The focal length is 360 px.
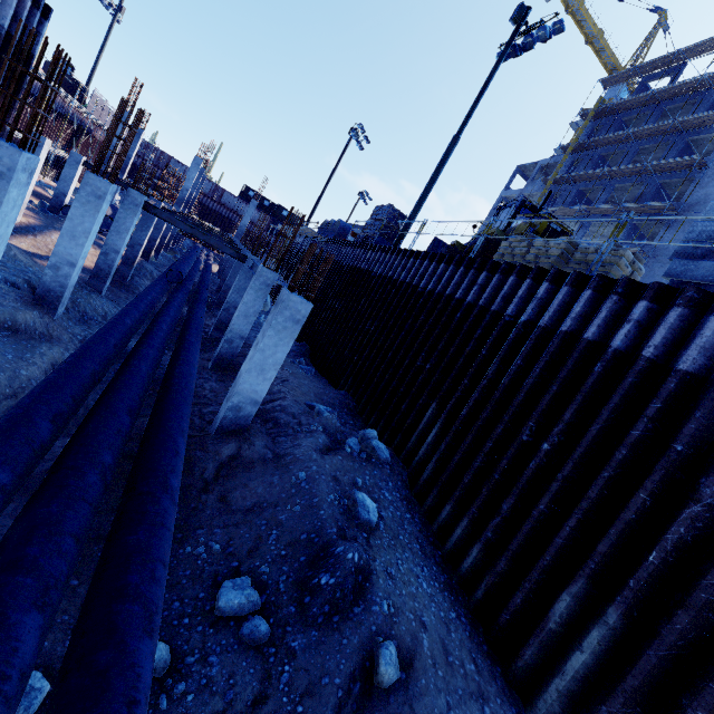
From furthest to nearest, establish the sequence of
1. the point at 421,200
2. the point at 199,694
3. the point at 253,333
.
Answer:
the point at 253,333 > the point at 421,200 > the point at 199,694

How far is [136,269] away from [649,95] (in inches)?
1856

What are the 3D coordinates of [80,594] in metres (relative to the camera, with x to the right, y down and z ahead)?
(-3.55, 3.05, 4.59)

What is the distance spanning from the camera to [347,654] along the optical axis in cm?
454

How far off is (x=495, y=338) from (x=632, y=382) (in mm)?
2981

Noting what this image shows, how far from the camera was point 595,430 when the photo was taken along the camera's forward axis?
18.8ft

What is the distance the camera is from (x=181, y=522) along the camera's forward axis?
601 centimetres

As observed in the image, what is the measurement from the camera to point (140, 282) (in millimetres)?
20266

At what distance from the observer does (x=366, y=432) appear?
29.1 feet

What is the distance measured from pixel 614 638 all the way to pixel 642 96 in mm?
48877

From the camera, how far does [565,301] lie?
7.16 metres

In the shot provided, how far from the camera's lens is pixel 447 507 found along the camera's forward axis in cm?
744

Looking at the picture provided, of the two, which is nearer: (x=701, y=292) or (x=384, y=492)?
(x=701, y=292)

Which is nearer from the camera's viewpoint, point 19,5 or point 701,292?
point 701,292

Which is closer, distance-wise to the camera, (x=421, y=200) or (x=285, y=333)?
(x=285, y=333)

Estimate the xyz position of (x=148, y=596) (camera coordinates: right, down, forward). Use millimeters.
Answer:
(-1958, 2252, 3359)

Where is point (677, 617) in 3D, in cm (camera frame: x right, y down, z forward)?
(377, 306, 420)

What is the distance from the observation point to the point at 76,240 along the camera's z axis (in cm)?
981

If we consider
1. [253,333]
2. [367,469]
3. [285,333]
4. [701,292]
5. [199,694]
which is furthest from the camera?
[253,333]

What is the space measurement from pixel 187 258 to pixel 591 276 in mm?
20546

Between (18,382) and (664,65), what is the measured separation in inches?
2172

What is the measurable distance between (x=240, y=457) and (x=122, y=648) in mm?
4474

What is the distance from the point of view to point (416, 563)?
252 inches
